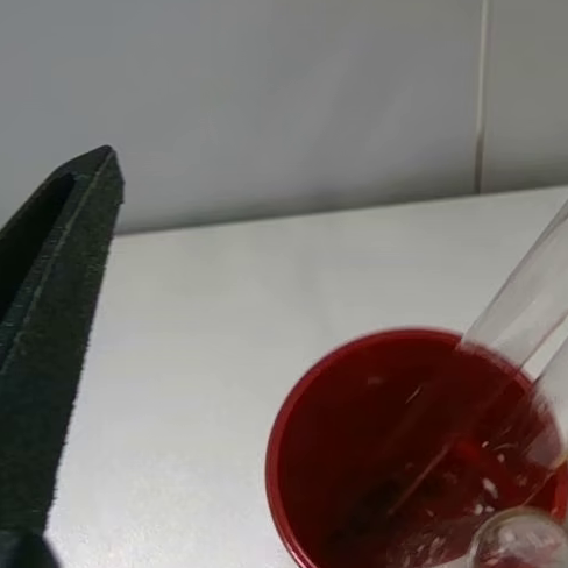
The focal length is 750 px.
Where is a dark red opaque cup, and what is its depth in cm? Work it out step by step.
Location: (341, 412)
Edge pixels: (289, 550), (458, 335)
Apparent size = √((458 - 289)² + (550 - 335)²) = 273 px
Real size ≈ 7.7 cm
Depth = focal length · real size / apparent size = 750 · 7.7 / 273 = 21.2 cm
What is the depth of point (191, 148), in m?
0.356
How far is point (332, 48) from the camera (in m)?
0.322
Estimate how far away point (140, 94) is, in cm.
33.1
